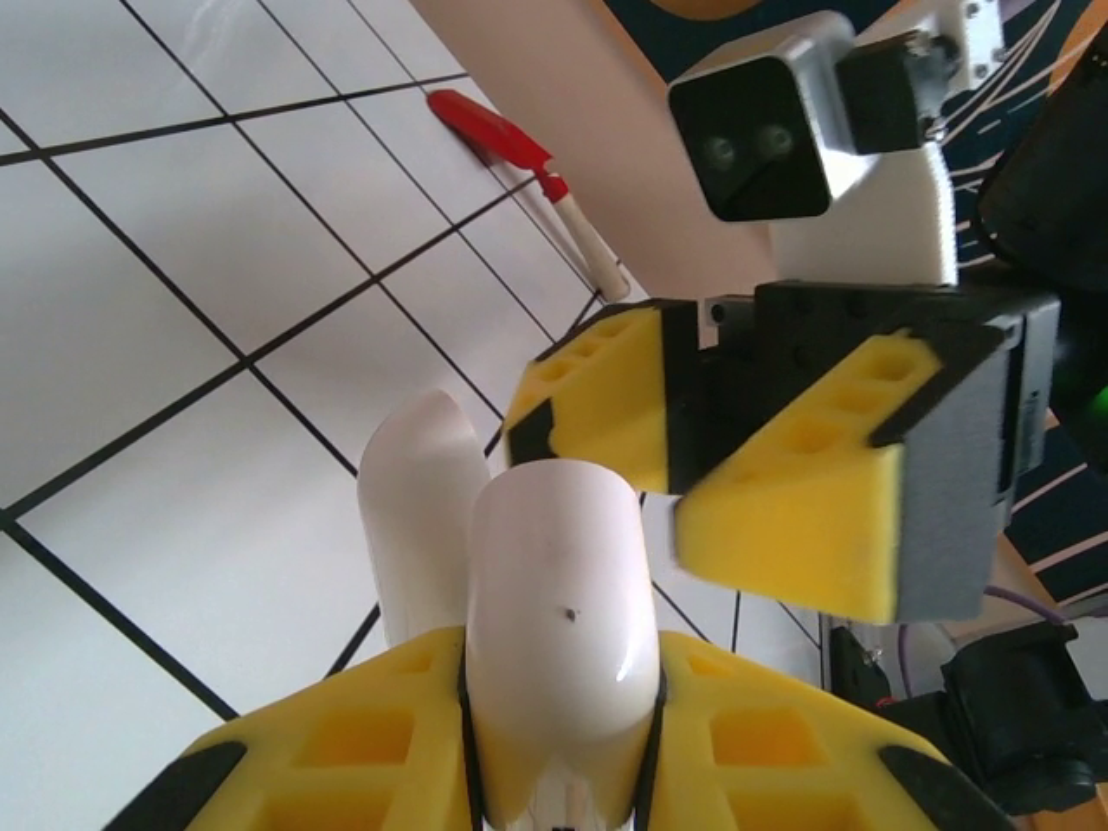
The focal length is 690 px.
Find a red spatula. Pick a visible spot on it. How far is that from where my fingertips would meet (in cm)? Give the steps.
Where the fingertips would meet: at (561, 668), depth ≈ 9.4 cm
Red spatula: at (482, 128), depth ≈ 49.0 cm
Forward = object depth - fingertip depth = 49.0 - 9.4 = 39.6 cm
Right of the fingertips ≈ -5.1 cm
Down from the fingertips ≈ -24.3 cm
Distance = √(forward² + right² + down²) = √(39.6² + (-5.1)² + (-24.3)²) = 46.7 cm
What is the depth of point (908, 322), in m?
0.146
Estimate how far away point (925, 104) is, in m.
0.148
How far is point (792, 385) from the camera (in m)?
0.192
